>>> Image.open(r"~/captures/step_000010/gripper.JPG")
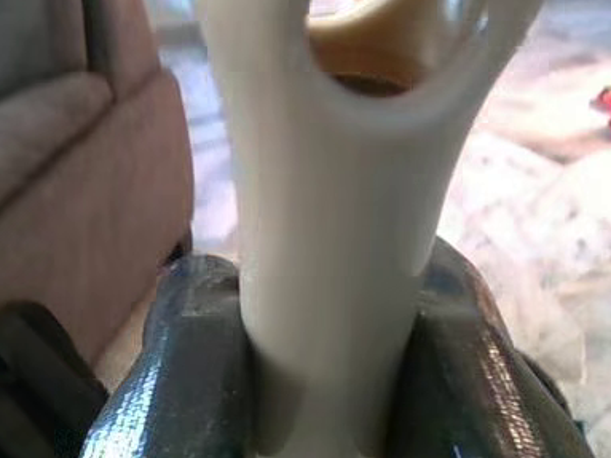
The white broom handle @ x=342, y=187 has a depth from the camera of 2.4 inches.
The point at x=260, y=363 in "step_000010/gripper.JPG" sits 3.0 inches from the camera.
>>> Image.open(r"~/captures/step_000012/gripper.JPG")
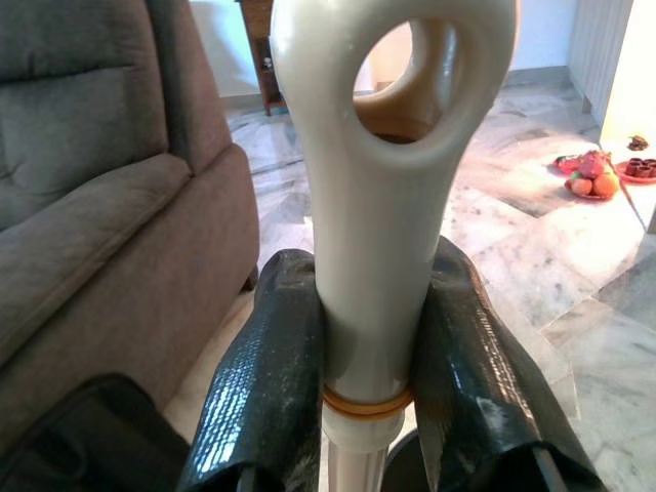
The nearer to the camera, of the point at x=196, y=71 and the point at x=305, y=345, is the point at x=305, y=345.
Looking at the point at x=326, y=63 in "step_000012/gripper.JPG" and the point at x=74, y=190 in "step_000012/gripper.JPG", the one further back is the point at x=74, y=190 in "step_000012/gripper.JPG".
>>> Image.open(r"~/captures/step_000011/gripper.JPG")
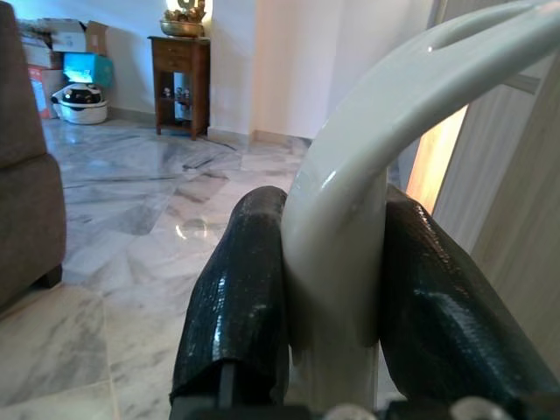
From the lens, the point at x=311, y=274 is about 2.5 inches away.
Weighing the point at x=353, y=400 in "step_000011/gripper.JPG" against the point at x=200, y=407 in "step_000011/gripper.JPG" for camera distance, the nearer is the point at x=200, y=407 in "step_000011/gripper.JPG".
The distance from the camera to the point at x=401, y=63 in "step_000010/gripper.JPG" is 2.6 inches.
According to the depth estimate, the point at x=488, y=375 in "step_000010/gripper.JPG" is 2.6 inches from the camera.
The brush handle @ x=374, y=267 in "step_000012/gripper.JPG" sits 2.6 inches from the camera.
